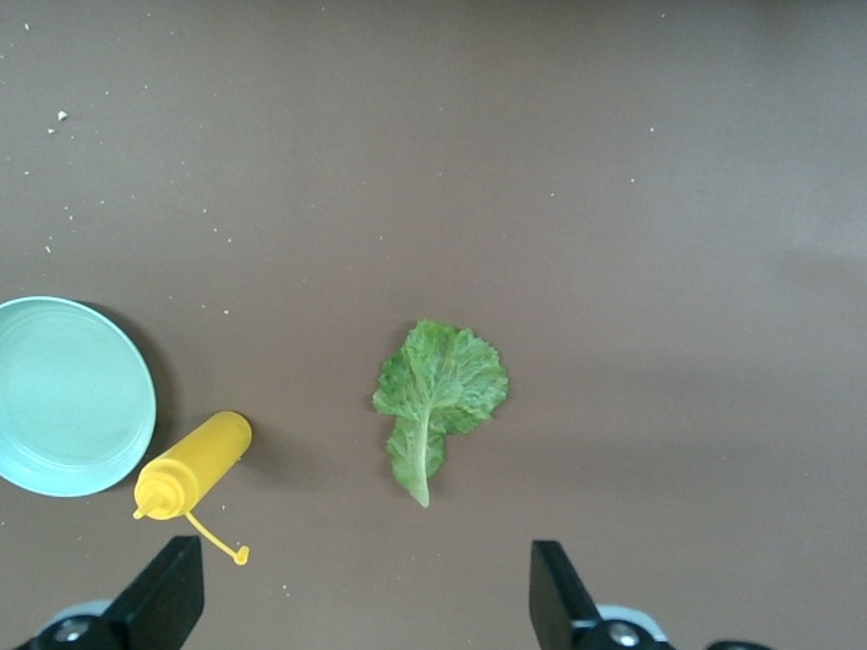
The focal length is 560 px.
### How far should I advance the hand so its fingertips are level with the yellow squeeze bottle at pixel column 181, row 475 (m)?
0.245

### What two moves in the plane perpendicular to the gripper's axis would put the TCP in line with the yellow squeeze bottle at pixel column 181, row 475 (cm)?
left 15.5, down 6.3

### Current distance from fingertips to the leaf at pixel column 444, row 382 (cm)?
36.2

